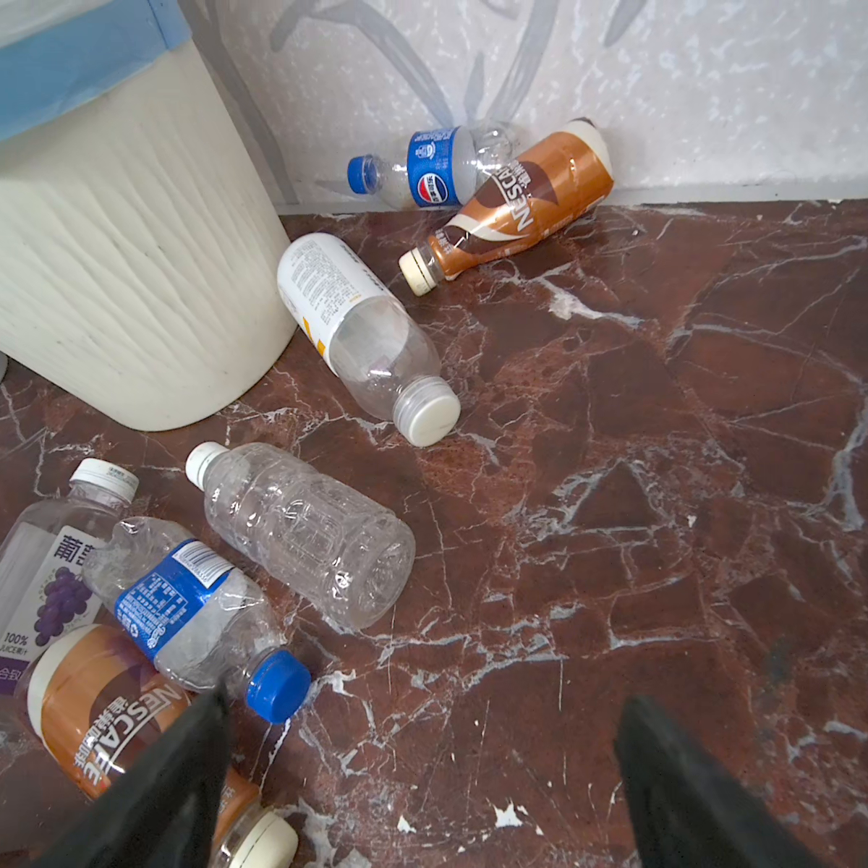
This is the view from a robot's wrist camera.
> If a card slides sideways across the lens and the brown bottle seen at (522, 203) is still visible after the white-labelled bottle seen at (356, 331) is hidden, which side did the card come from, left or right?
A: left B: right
A: left
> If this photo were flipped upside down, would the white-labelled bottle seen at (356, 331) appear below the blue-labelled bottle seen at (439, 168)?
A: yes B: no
B: no
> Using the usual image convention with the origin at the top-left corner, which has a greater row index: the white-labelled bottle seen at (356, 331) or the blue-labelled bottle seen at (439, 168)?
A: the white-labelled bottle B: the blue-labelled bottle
A: the white-labelled bottle
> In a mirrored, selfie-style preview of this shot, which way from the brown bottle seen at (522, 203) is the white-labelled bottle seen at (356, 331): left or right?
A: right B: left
A: right
